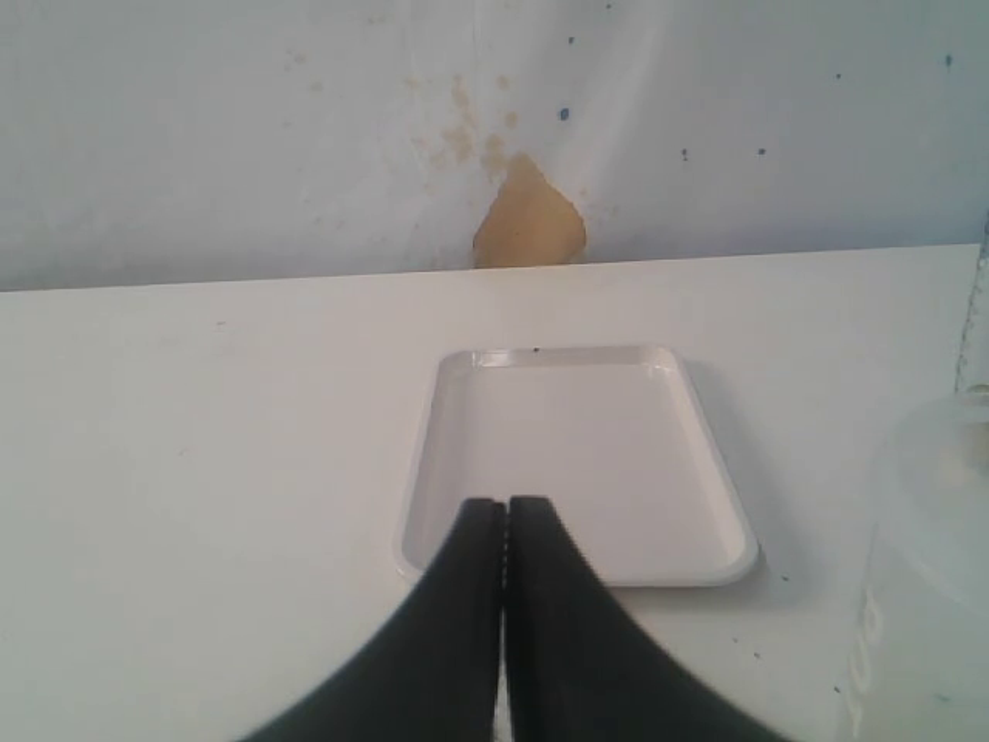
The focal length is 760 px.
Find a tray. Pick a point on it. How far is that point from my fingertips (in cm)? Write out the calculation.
Where the fingertips would meet: at (502, 539), depth ≈ 12.0 cm
Tray: at (580, 441), depth ≈ 46.8 cm
Ahead = object depth − fingertip depth = 46.8 − 12.0 = 34.8 cm
Right of the fingertips ≈ 5.3 cm
Down from the fingertips ≈ 3.2 cm
Total distance = √(ahead² + right² + down²) = √(34.8² + 5.3² + 3.2²) = 35.3 cm
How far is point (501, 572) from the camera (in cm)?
9.4
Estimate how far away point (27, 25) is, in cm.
63.5
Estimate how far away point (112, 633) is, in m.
0.357
